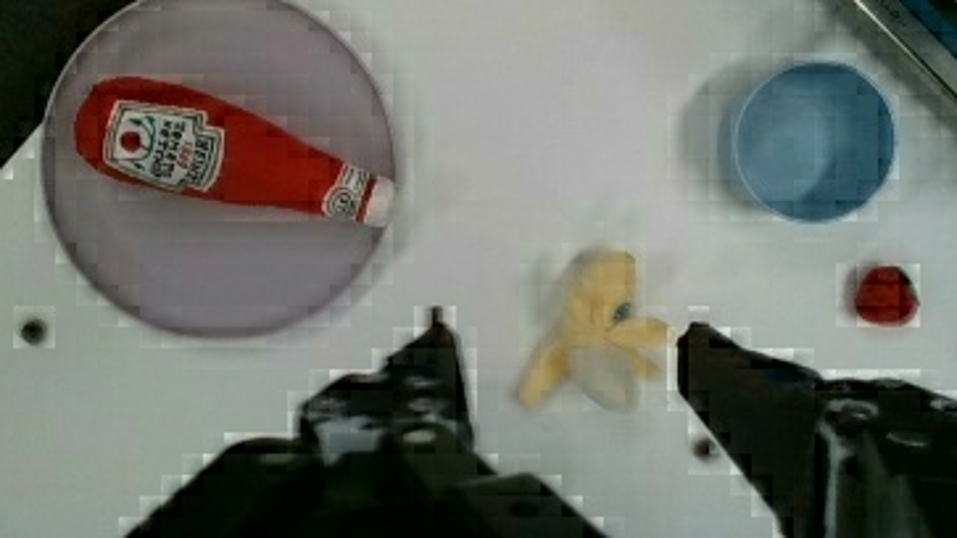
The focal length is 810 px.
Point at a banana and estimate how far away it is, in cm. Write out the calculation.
Pixel: (591, 328)
Edge pixels: (563, 322), (658, 374)
Apparent size = √((658 - 563)² + (374 - 322)²) = 108 px
Actual size ≈ 7.9 cm
Distance = focal length × actual size / apparent size = 810 × 7.9 / 108 = 59.2 cm
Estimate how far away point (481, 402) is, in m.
0.592
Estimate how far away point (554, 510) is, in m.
0.086
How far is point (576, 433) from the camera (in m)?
0.595
